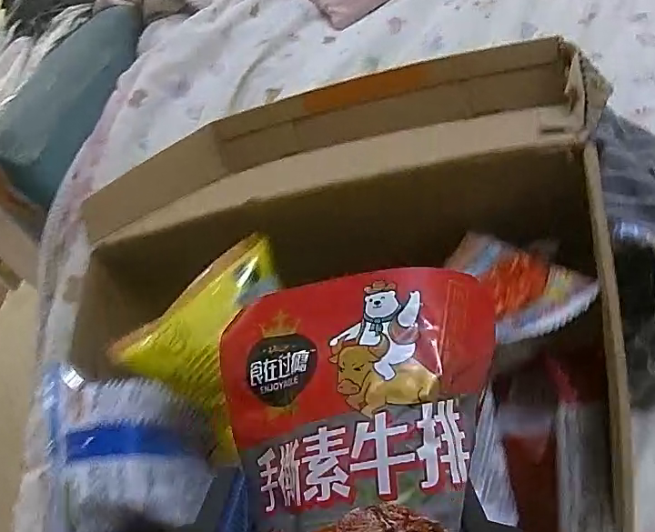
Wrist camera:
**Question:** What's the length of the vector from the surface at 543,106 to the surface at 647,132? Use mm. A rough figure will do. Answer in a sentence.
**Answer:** I get 74 millimeters.

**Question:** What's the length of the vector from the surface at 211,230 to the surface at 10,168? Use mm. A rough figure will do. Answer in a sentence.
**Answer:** I get 370 millimeters.

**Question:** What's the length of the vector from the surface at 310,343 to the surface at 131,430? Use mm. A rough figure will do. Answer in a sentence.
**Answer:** I get 178 millimeters.

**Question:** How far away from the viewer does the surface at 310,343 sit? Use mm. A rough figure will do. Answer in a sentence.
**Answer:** I'd say 106 millimeters.

